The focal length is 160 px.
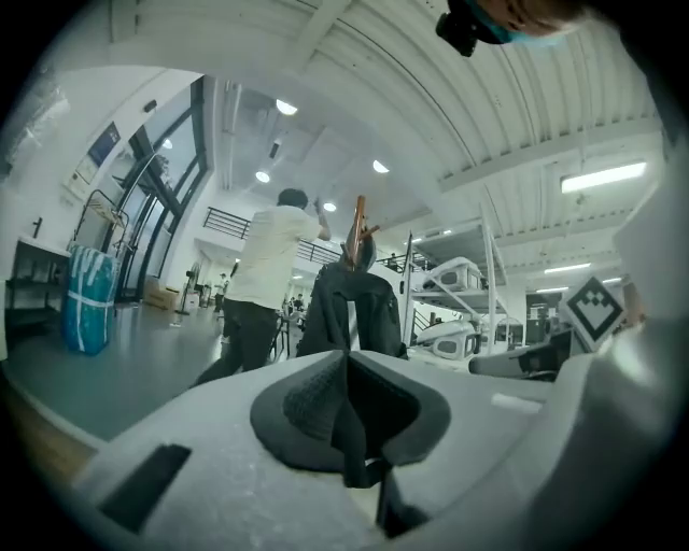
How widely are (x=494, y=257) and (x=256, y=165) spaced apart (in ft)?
19.63

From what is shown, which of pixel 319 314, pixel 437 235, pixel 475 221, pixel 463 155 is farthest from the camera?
pixel 463 155

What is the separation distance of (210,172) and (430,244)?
239.84 inches

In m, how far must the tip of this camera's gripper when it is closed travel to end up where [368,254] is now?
0.53

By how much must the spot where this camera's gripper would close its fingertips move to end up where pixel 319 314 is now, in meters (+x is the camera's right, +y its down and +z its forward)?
(-0.064, 0.040, 0.244)

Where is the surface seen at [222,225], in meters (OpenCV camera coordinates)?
(-4.155, -1.627, 4.657)

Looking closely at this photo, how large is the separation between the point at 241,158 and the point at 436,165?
522.9 centimetres

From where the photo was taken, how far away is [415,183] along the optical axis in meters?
1.61

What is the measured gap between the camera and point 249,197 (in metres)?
5.13

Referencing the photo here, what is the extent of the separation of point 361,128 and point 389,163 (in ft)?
1.50

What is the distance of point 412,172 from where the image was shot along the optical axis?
148.6 centimetres

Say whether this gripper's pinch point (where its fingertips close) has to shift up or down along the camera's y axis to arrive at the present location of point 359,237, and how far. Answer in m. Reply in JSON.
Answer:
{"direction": "up", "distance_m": 0.190}

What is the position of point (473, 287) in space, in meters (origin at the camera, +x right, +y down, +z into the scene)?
(0.828, 0.096, 0.881)

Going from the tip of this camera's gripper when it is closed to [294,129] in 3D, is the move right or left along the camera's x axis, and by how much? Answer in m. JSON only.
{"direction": "left", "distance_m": 1.283}

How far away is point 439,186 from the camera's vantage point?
170.7 cm

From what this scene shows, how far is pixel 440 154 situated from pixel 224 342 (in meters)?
4.08

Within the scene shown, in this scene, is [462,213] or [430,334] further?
[462,213]

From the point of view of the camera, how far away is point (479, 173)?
4.200 feet

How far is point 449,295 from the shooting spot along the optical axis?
0.91 m

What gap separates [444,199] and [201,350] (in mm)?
3986

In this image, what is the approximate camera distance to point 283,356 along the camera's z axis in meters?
2.48

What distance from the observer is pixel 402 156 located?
132.4cm

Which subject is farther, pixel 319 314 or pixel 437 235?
pixel 437 235

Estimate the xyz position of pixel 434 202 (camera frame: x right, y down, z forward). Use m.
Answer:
(1.172, -0.916, 1.859)

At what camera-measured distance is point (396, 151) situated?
4.164 feet

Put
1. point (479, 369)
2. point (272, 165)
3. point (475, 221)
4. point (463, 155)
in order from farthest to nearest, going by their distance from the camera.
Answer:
point (272, 165)
point (463, 155)
point (475, 221)
point (479, 369)
